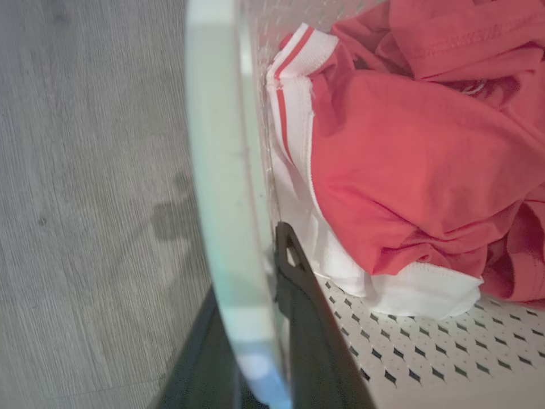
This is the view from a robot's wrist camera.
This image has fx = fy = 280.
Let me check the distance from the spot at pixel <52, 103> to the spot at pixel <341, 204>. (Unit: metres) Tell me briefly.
That's roughly 0.379 m.

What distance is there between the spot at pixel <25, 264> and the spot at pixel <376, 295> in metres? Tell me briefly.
About 0.412 m.

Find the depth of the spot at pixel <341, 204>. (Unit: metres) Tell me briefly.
0.147 m, roughly.

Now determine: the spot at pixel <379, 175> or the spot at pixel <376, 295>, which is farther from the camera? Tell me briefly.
The spot at pixel <376, 295> is further away.

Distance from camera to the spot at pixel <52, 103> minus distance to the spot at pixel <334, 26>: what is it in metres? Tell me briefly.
by 0.176 m

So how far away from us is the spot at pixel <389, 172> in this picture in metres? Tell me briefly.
0.145 m.

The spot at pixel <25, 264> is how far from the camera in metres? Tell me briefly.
Depth: 0.344 m.

